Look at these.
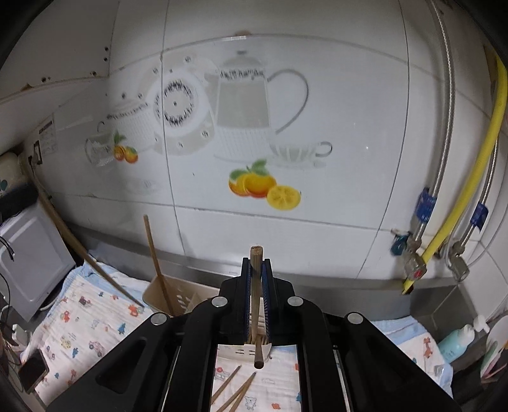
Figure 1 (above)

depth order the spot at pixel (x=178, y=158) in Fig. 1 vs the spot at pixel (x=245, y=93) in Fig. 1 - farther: spot at pixel (x=178, y=158) in Fig. 1
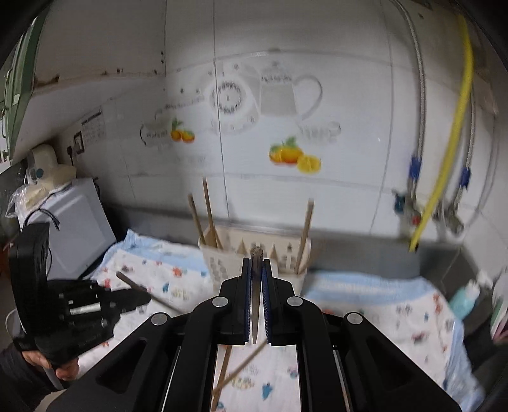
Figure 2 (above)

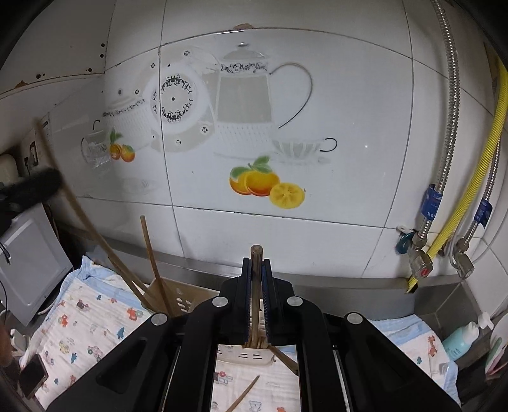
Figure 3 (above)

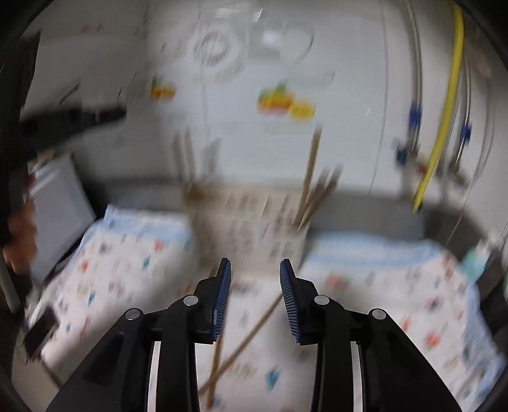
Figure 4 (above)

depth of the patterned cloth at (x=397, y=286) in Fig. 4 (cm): 28.1
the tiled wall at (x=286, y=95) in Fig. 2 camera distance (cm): 29.3
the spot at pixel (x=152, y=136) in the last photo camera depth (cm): 37.0
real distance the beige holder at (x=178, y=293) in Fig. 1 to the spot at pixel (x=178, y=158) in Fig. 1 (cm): 21.3
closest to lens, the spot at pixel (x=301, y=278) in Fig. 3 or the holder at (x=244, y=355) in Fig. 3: holder at (x=244, y=355) in Fig. 3
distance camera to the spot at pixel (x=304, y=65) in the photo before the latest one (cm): 16.5
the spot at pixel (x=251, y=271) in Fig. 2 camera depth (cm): 11.9
